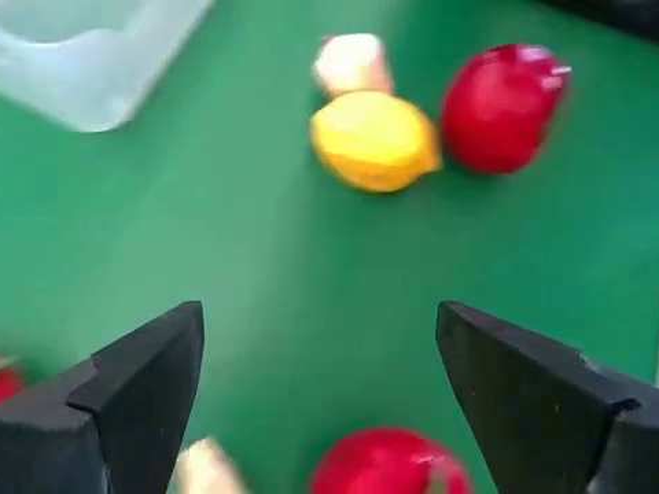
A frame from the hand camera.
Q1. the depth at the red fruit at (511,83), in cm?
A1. That's 22.7 cm.

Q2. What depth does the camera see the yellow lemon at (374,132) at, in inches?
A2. Roughly 9.2 in from the viewpoint.

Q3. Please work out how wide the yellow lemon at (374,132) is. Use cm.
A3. Approximately 5.7 cm.

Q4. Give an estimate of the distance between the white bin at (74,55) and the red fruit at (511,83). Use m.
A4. Around 0.212 m.

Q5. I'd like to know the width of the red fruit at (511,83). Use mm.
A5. It measures about 54 mm.

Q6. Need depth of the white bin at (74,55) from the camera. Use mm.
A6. Maybe 193 mm.

